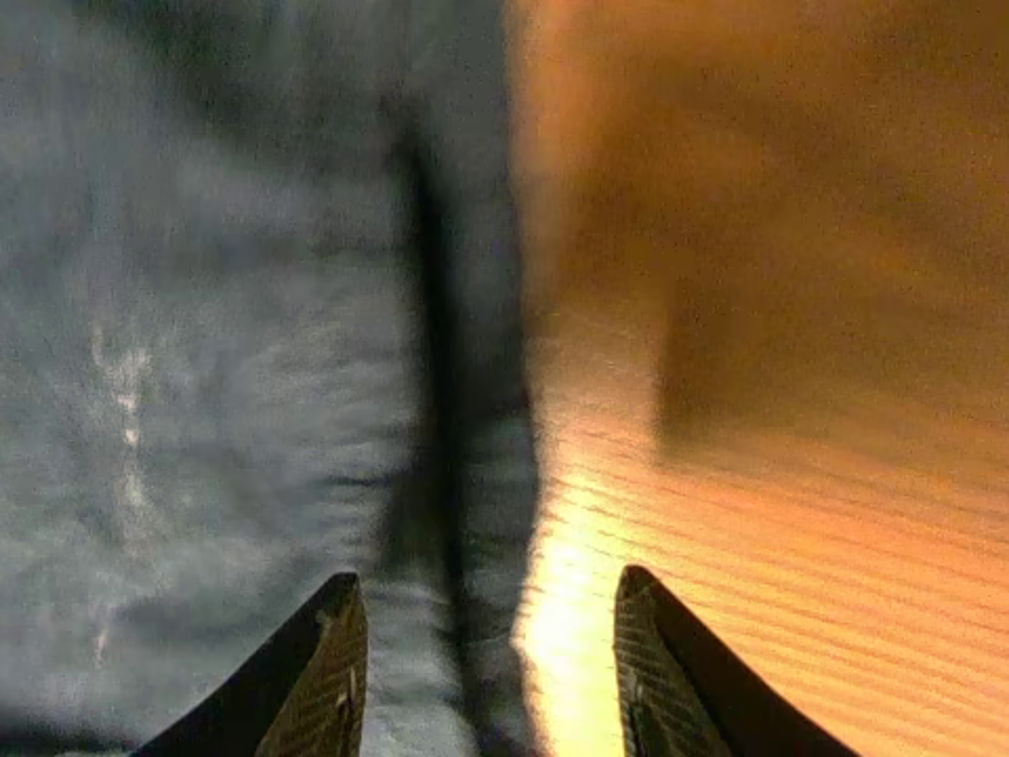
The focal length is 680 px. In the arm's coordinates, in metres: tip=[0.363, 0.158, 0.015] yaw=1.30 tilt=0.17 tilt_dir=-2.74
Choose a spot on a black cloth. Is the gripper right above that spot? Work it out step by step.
Black cloth: pixel (177, 398)
Spot straight below the gripper: (502, 527)
Error right in the image: about -0.062 m
Error up in the image: about 0.020 m
Image right, in the arm's axes = (cos(yaw), sin(yaw)) = (cos(1.30), sin(1.30)) = (0.267, 0.964)
Image up, in the arm's axes = (-sin(yaw), cos(yaw)) = (-0.964, 0.267)
Move = error right * image right + error up * image up = -0.062 * (0.267, 0.964) + 0.020 * (-0.964, 0.267) = (-0.036, -0.054) m
Goal = tip + move = (0.363, 0.158) + (-0.036, -0.054) = (0.327, 0.104) m
Distance to move = sqrt((-0.036)^2 + (-0.054)^2) = 0.065 m
Lined up (within 0.02 m)? 0.065 >= 0.02, so no
